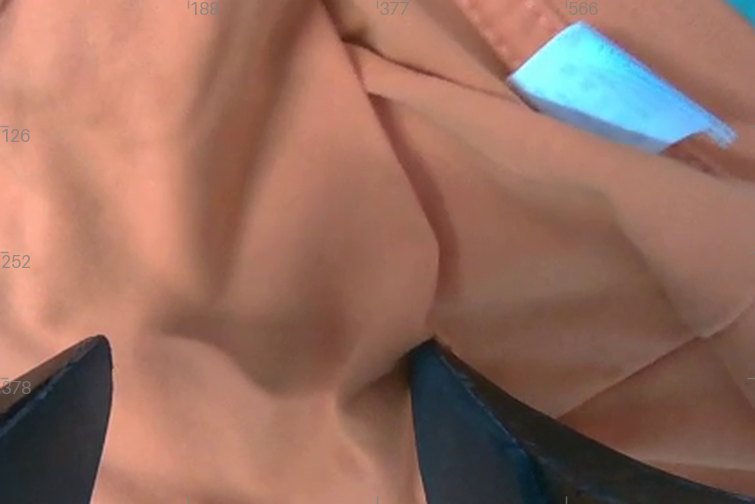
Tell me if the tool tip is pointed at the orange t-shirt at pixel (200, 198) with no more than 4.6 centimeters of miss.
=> yes
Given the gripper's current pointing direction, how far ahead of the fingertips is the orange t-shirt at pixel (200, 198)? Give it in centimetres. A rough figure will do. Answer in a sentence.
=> In the gripper's forward direction, the gap from the tips to the orange t-shirt at pixel (200, 198) measures 2 centimeters.
